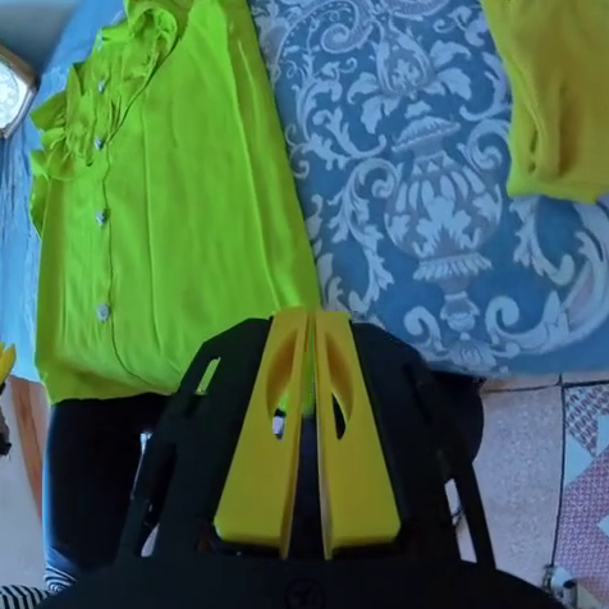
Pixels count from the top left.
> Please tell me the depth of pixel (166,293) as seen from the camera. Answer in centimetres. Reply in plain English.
Somewhere near 53.8 cm.
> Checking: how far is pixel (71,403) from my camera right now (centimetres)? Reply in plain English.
About 78.7 cm.
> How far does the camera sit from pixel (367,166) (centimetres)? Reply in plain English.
35.8 cm, roughly.
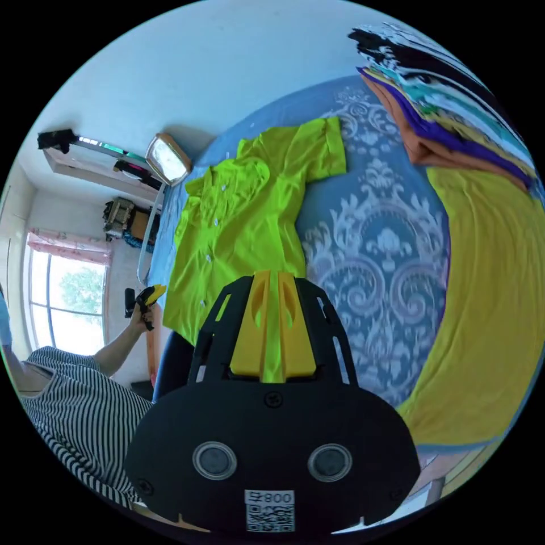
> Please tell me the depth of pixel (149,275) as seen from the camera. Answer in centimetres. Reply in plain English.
Somewhere near 150.9 cm.
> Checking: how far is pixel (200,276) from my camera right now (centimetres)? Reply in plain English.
About 73.1 cm.
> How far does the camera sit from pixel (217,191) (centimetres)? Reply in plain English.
76.7 cm, roughly.
